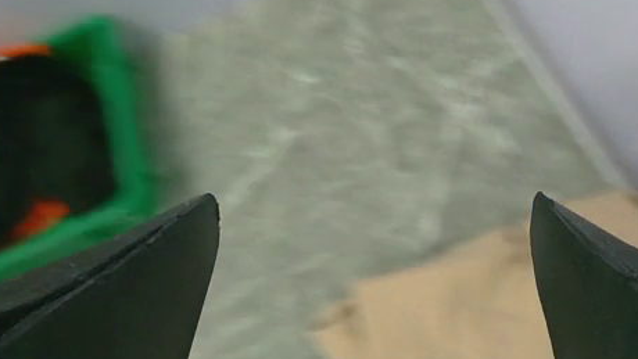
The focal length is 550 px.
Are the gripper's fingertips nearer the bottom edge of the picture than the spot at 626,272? No.
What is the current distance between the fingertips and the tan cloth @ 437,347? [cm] The tan cloth @ 437,347 lies roughly 26.4 centimeters from the fingertips.
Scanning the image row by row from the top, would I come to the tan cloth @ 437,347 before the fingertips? No.
